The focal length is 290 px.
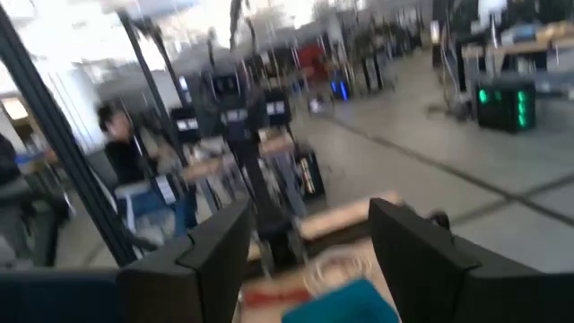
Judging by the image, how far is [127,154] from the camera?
221.9cm

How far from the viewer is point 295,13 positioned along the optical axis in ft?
16.143

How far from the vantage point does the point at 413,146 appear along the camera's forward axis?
3.401 meters

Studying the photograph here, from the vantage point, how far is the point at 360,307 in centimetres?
58.7

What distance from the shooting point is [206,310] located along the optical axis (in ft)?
0.207

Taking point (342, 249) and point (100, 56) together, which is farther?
point (100, 56)

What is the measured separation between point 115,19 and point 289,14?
2.714m

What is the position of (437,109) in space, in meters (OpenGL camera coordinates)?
(2.315, 0.775, -4.423)

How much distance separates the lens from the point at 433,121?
13.098 ft

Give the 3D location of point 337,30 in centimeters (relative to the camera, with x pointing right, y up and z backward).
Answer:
(91.9, 229.0, -512.5)

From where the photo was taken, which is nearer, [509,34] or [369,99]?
[509,34]

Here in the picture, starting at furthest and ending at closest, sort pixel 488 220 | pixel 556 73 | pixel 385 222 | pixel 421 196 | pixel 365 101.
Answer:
pixel 365 101
pixel 556 73
pixel 421 196
pixel 488 220
pixel 385 222

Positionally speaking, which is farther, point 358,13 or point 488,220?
point 358,13

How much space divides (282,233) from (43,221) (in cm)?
354.3

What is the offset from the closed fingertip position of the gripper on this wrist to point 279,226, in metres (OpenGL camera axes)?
(-0.026, -0.148, -0.618)

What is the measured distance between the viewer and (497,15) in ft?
10.431

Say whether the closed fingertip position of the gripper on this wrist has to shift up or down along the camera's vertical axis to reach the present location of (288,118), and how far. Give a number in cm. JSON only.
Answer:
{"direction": "up", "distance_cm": 8.7}

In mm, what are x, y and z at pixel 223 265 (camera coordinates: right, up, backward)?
(-16, -27, -73)

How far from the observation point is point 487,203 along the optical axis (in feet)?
6.873

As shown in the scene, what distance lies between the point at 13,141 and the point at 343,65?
4.818 meters

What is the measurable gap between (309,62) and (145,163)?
12.561ft

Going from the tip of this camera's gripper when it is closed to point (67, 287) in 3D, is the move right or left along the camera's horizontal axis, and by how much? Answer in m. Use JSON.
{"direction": "left", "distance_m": 0.037}

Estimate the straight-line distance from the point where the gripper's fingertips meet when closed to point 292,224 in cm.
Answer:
65.9

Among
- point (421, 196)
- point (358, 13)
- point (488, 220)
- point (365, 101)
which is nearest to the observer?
point (488, 220)

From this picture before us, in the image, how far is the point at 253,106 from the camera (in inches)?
18.12

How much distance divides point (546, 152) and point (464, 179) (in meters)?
0.740

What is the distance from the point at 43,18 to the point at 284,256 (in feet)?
13.433
